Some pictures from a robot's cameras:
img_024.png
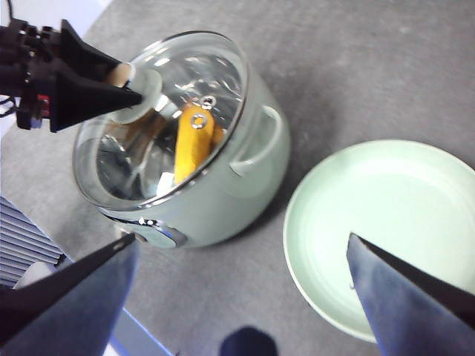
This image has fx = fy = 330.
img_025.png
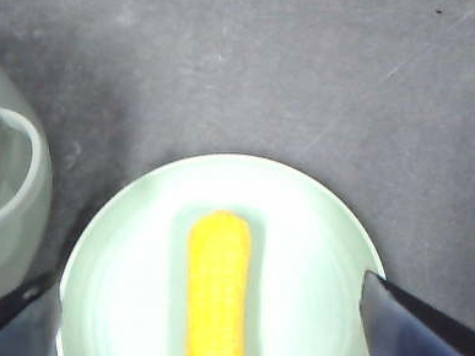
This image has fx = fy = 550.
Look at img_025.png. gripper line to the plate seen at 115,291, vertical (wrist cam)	down by 0.127 m
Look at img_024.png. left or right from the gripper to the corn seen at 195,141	left
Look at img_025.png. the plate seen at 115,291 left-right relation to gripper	left
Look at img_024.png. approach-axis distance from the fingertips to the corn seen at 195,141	0.283 m
